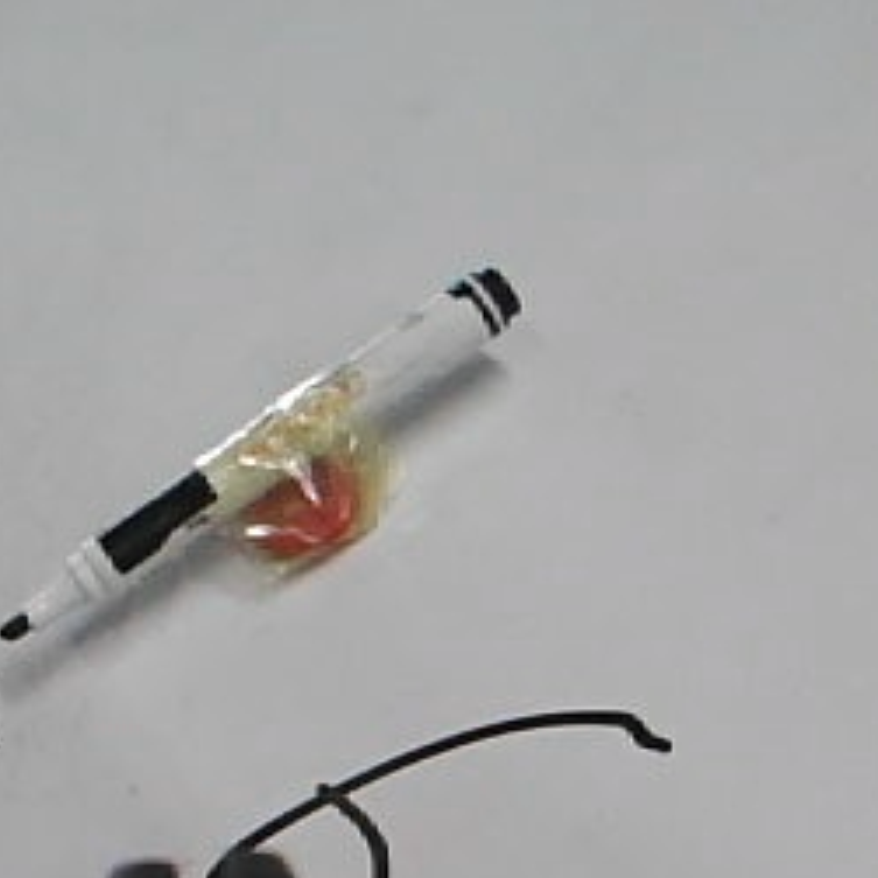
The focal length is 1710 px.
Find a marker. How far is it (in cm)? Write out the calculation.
Pixel: (473, 309)
Opposite edges: (2, 628), (509, 285)
Size in pixels = sqrt((509 - 2)^2 + (628 - 285)^2) = 612 px
Real size ≈ 14.6 cm
Distance from the camera = focal length * real size / size in pixels = 1710 * 14.6 / 612 = 40.8 cm
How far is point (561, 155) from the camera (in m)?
0.430
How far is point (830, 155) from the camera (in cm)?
39.6
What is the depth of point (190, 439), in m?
0.428
